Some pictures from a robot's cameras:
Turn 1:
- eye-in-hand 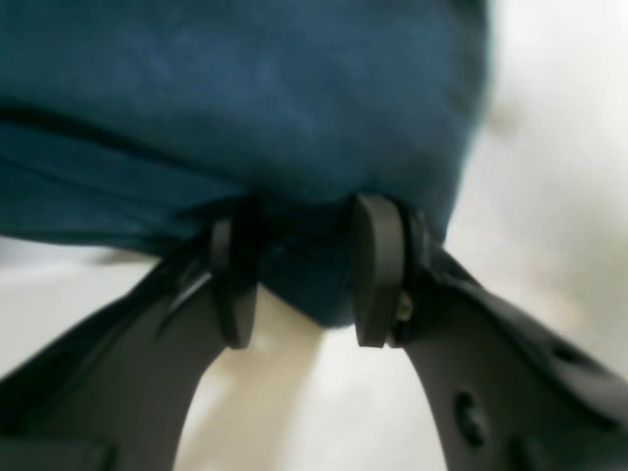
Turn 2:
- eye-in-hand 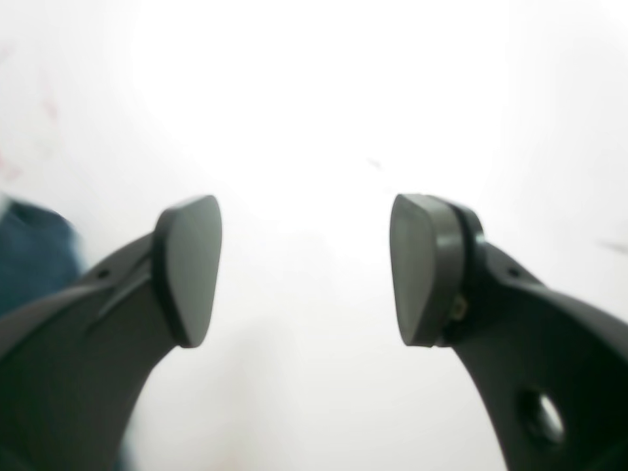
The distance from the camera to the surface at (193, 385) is 210 mm.
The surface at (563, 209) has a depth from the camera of 171 mm.
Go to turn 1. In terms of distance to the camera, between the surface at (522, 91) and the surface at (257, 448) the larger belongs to the surface at (522, 91).
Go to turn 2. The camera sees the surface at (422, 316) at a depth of 83 mm.
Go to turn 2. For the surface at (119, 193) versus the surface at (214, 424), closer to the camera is the surface at (214, 424).
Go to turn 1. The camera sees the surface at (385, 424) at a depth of 132 mm.
